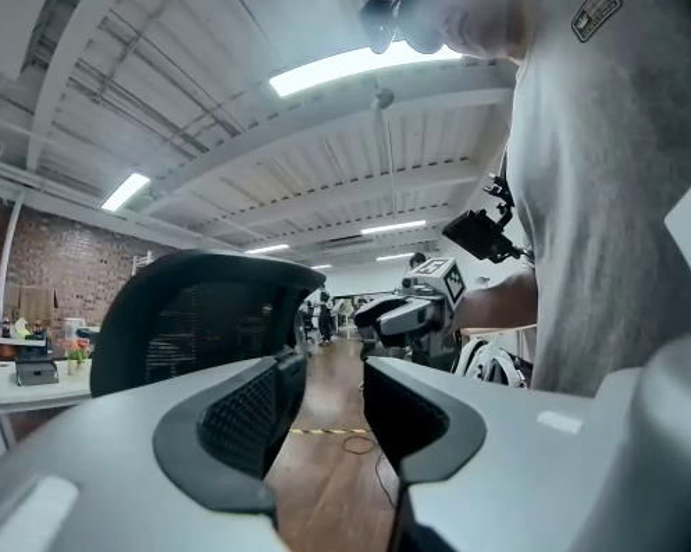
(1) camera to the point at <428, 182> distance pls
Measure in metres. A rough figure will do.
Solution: roughly 3.0 m
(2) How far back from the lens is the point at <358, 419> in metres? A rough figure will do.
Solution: roughly 1.9 m
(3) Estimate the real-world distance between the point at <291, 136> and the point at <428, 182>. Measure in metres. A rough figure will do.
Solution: roughly 2.2 m
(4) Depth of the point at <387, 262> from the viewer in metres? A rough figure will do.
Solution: roughly 5.1 m
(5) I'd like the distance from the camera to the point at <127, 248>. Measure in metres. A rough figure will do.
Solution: roughly 2.5 m
